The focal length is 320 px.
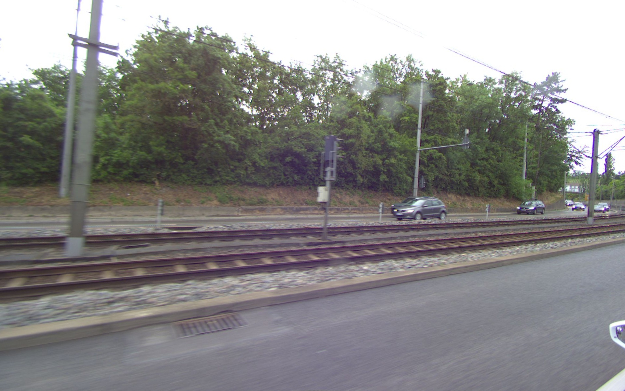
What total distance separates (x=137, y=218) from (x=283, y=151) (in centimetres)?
1086

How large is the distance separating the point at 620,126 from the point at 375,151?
1684 centimetres

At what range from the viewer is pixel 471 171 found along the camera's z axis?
36134 mm

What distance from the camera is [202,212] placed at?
20.3m

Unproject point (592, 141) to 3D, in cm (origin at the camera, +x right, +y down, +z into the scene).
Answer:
(2009, -390, 2315)

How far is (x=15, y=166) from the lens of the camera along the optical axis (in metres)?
17.3

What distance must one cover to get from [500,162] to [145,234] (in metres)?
43.3

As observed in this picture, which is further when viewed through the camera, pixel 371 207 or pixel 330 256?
pixel 371 207

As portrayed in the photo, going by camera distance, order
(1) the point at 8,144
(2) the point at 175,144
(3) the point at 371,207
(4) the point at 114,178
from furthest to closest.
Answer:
(3) the point at 371,207, (2) the point at 175,144, (4) the point at 114,178, (1) the point at 8,144

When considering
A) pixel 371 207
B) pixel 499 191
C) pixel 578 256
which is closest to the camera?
pixel 578 256

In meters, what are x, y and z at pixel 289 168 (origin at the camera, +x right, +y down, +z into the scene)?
(-1.98, -2.20, 24.71)

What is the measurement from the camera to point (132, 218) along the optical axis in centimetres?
1712

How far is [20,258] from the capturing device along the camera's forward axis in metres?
6.70

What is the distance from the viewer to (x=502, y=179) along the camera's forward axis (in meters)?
40.8

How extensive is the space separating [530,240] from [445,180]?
2348cm

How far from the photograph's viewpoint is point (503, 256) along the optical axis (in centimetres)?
801

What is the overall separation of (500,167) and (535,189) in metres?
21.1

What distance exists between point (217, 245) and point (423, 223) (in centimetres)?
1206

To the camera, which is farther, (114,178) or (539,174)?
(539,174)

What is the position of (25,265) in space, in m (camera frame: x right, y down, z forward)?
(-5.80, 1.30, 6.41)

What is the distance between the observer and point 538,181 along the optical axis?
53.3m

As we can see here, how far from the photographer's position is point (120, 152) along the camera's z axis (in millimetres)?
19346
